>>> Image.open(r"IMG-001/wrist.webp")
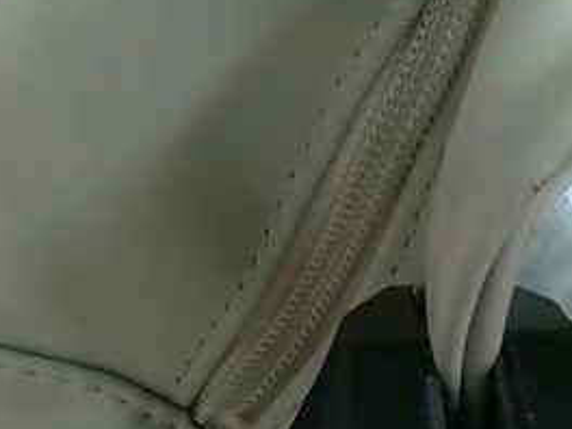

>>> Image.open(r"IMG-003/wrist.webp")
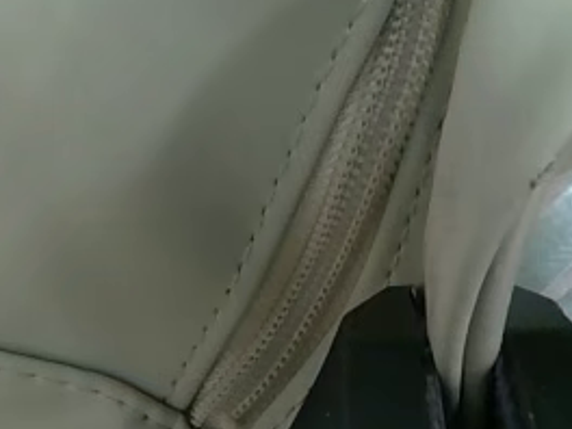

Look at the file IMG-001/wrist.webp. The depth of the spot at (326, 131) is 9.8 centimeters.
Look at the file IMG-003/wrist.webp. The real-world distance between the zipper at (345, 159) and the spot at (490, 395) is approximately 3.3 centimeters.
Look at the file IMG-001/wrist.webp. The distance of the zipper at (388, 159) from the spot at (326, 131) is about 0.9 centimeters.
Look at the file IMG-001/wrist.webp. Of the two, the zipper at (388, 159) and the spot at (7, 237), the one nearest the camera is the zipper at (388, 159).
